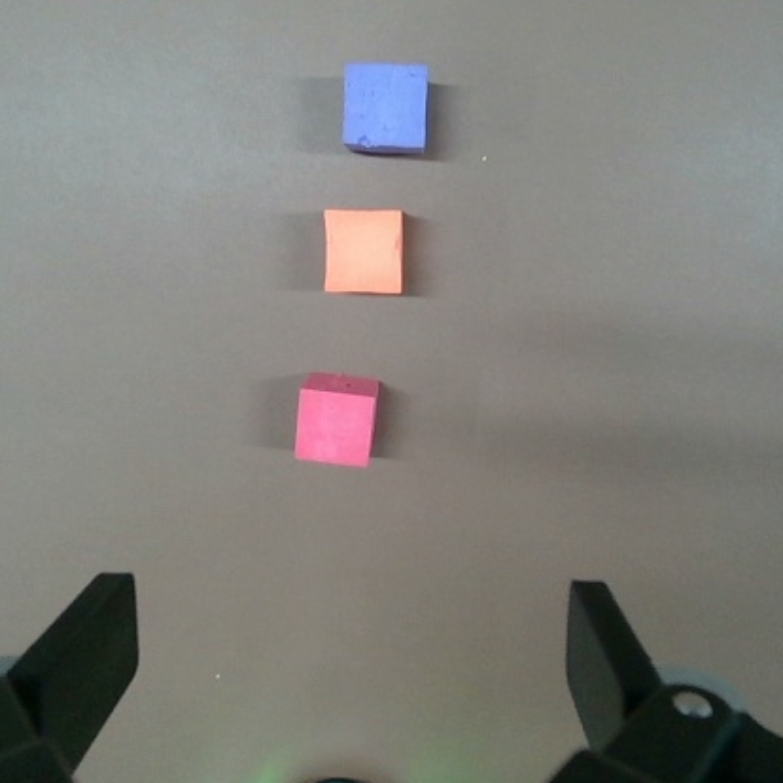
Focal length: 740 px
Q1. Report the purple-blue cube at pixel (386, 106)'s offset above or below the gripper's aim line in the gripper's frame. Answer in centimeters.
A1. up 20.4

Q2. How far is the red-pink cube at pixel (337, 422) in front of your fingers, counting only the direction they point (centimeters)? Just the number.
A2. 42.1

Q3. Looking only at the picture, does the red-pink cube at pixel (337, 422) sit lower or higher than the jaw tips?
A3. higher

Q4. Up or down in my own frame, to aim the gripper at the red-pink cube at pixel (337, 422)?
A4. down

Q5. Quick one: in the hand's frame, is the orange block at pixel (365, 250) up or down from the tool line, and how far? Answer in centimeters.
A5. up 9.9

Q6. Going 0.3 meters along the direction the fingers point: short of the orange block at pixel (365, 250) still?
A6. yep

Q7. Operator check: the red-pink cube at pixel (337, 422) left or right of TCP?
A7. left

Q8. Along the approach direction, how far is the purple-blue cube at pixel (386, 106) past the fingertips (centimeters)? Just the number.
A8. 39.5

